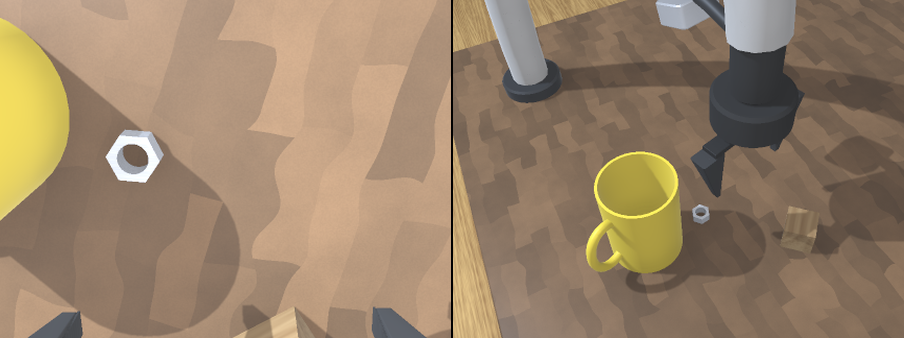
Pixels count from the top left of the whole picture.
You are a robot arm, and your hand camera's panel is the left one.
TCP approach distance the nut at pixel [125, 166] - 7.4 cm
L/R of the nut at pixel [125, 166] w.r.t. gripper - Left
